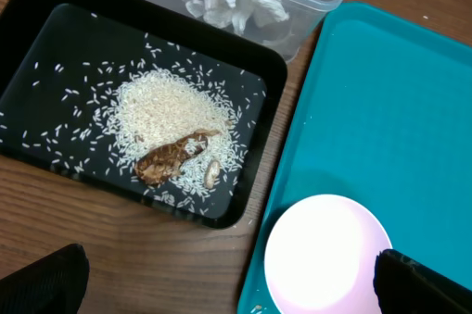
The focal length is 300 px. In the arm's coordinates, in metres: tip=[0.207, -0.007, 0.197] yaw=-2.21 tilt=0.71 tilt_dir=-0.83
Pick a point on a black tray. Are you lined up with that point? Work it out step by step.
Black tray: pixel (70, 26)
Going straight down, the gripper lands at: (196, 238)
Offset right in the image: about -0.143 m
Offset up in the image: about 0.215 m
Image right, in the arm's axes = (cos(yaw), sin(yaw)) = (cos(-2.21), sin(-2.21)) = (-0.597, -0.803)
Image up, in the arm's axes = (-sin(yaw), cos(yaw)) = (0.803, -0.597)
Move = offset right * image right + offset up * image up = -0.143 * (-0.597, -0.803) + 0.215 * (0.803, -0.597) = (0.258, -0.014) m
Goal = tip + move = (0.207, -0.007) + (0.258, -0.014) = (0.465, -0.021) m
Length of the move = sqrt(0.258^2 + (-0.014)^2) = 0.258 m
Lined up (within 0.02 m)? 0.258 >= 0.02, so no
